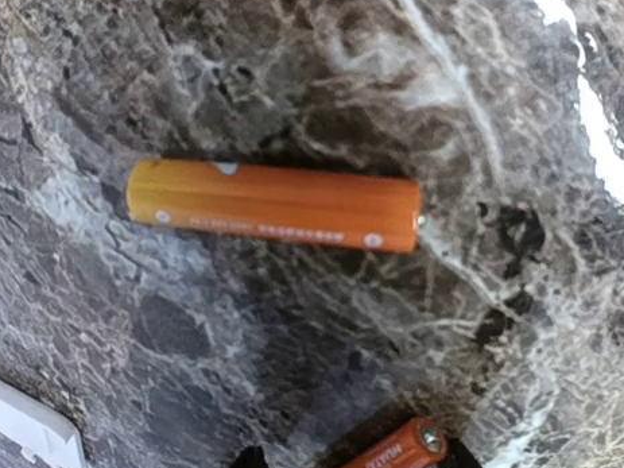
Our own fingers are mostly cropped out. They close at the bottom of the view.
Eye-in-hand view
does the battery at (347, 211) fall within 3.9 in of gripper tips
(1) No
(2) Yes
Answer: 2
